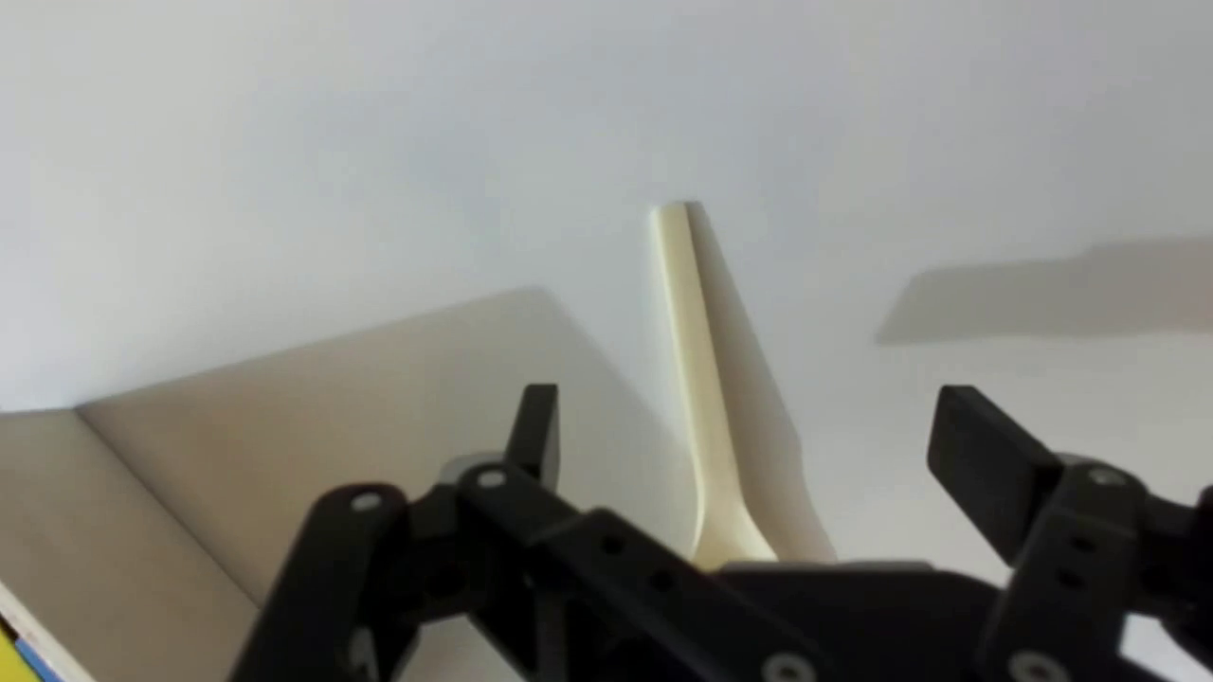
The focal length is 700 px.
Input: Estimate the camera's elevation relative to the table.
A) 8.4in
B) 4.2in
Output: A
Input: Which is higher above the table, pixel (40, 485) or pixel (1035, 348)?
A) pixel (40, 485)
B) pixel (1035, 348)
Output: A
